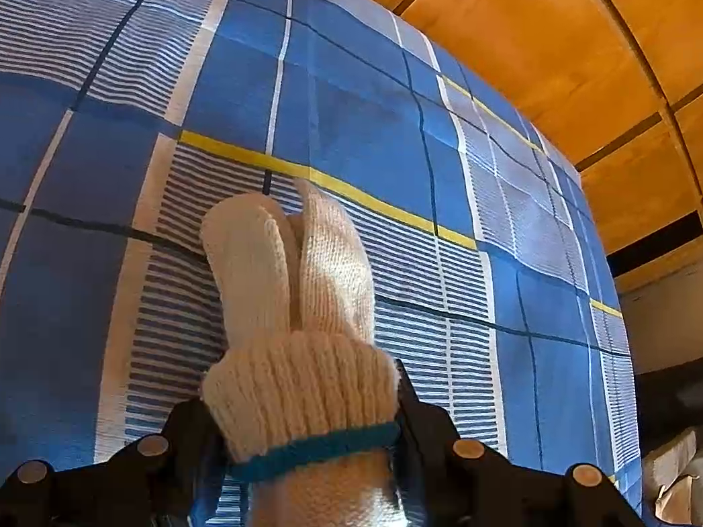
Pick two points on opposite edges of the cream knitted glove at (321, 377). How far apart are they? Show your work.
Actual size: about 4.4 cm
Edges: (209, 407), (391, 359)
Apparent size = sqrt((391 - 209)^2 + (407 - 359)^2) = 188 px
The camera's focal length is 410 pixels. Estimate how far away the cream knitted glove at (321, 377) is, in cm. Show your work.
Depth = focal length * actual size / apparent size = 410 * 4.4 / 188 = 9.6 cm
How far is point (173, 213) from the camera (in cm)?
12.9
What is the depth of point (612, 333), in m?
0.314
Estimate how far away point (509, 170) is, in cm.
29.2
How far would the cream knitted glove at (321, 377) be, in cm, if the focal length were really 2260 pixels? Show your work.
Depth = focal length * actual size / apparent size = 2260 * 4.4 / 188 = 52.9 cm
